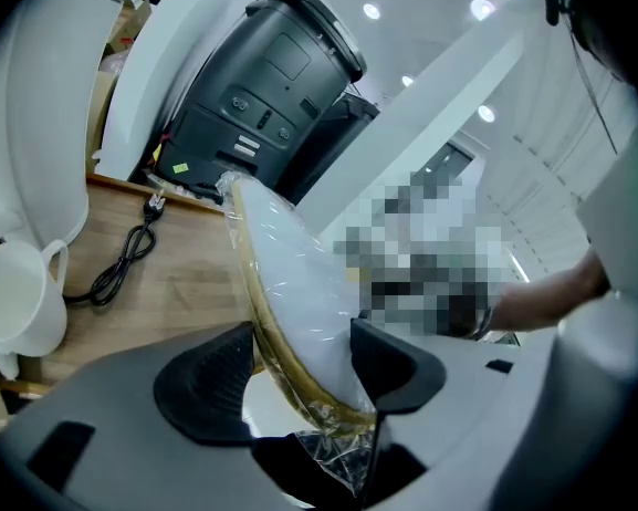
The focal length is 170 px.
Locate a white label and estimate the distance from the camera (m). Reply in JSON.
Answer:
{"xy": [240, 147], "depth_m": 0.552}

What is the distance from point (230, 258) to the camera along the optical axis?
0.26 m

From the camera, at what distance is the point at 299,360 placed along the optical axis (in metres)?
0.08

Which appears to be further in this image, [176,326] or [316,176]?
[316,176]

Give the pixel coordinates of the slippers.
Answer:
(289, 281)

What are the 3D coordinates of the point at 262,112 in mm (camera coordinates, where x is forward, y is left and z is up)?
(484, 206, 546)

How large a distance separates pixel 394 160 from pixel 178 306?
74.9cm

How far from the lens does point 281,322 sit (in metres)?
0.09

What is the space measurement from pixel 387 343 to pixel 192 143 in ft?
2.53

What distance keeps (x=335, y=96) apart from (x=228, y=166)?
0.60 meters

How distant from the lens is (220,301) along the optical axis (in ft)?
0.69

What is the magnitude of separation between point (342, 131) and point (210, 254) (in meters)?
1.03

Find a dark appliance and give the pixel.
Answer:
(267, 89)

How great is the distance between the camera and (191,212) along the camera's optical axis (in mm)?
241

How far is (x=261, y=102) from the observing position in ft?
1.48

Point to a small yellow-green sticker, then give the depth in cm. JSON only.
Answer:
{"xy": [180, 170], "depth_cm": 48.6}

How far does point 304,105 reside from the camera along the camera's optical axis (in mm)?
544

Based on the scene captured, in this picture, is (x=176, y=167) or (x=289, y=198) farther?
(x=289, y=198)

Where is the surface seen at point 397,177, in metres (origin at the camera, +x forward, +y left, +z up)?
(0.649, -0.345, 0.332)

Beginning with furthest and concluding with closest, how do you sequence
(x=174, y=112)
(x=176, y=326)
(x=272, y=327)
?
(x=174, y=112)
(x=176, y=326)
(x=272, y=327)

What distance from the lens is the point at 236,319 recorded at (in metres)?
0.21
